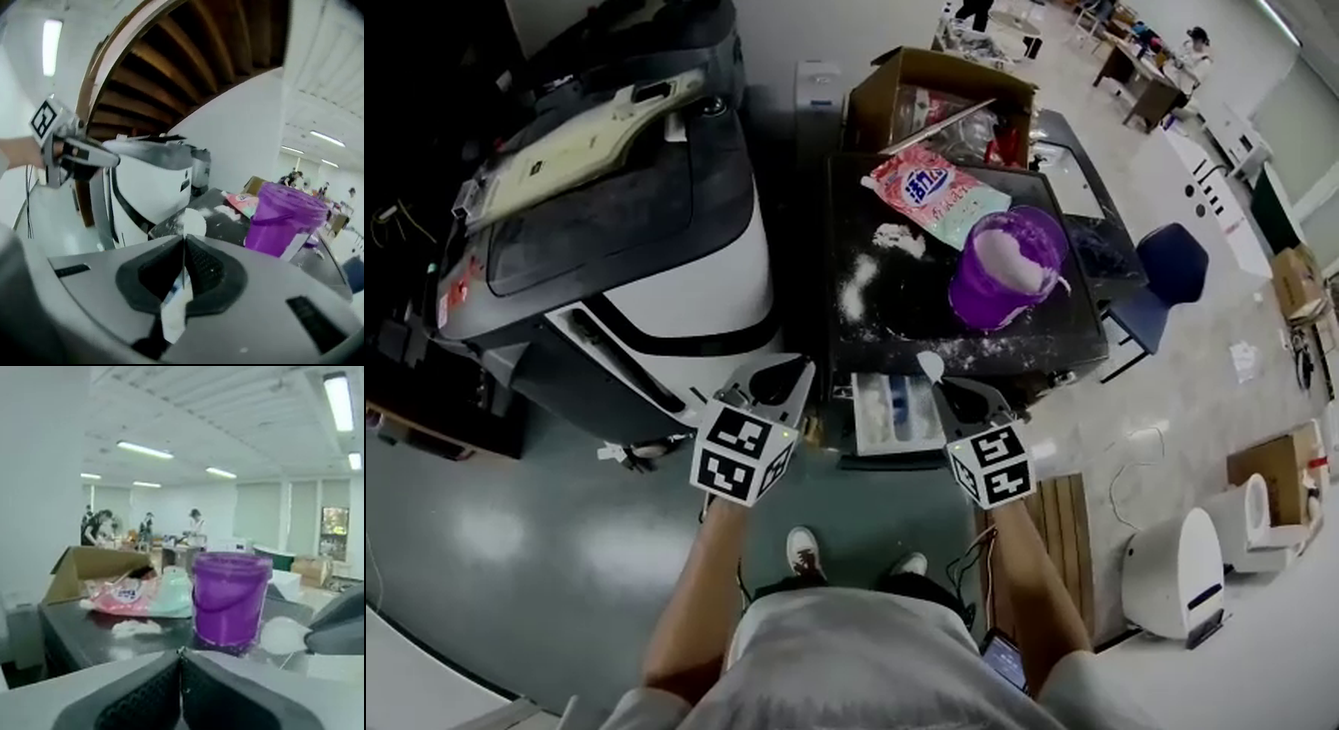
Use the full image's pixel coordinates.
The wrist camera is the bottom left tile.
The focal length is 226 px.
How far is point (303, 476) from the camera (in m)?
5.090
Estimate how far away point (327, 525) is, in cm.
483.4
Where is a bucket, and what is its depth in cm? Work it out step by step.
Position in the image: (226, 598)
Edges: (193, 602), (264, 602)
Apparent span = 264 - 193 = 71 px
Real span ≈ 13.8 cm
Distance = focal length × real span / apparent span = 226 × 13.8 / 71 = 43.9 cm
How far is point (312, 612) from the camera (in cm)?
55.6
